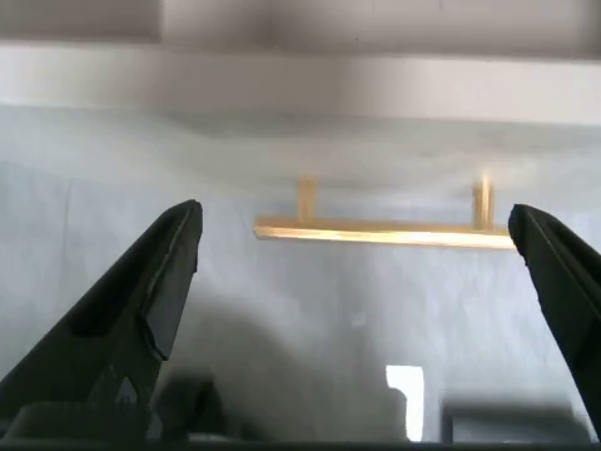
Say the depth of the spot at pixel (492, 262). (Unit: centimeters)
Its depth is about 30.3 centimeters.
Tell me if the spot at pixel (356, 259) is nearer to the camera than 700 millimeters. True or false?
True
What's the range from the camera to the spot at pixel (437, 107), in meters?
The camera is 0.120 meters from the spot at pixel (437, 107).
